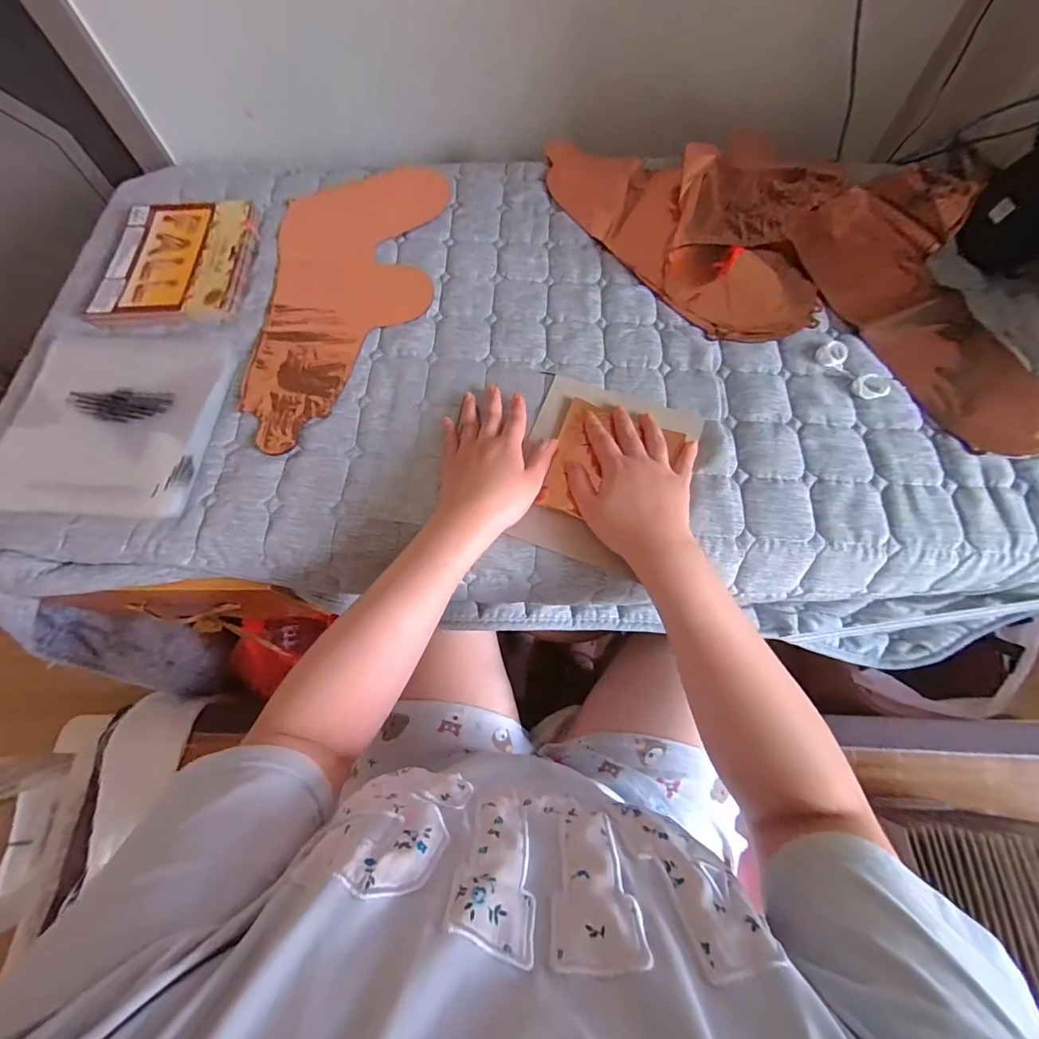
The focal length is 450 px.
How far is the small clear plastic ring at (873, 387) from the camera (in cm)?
46.7
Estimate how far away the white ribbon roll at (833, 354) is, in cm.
48.5
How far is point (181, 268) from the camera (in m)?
0.558
